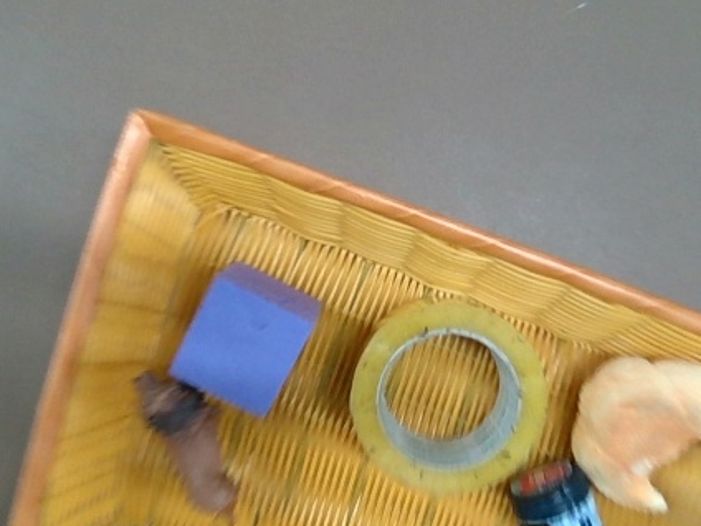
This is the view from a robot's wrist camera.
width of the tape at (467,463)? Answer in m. Approximately 0.111 metres.
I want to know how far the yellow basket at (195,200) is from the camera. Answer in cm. Approximately 38.8 centimetres.
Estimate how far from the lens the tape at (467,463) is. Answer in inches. Approximately 14.6 inches.
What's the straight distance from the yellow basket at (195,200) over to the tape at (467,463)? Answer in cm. Approximately 22.5 centimetres.
